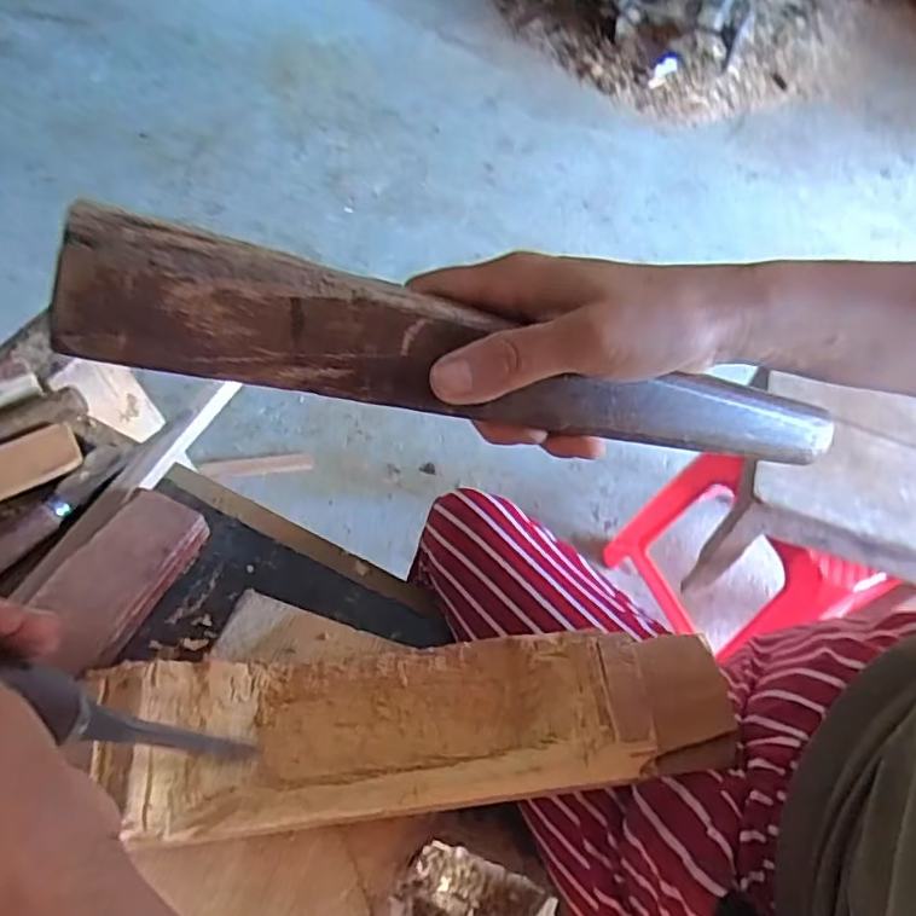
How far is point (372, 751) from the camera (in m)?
0.353
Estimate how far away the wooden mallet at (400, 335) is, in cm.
28.0
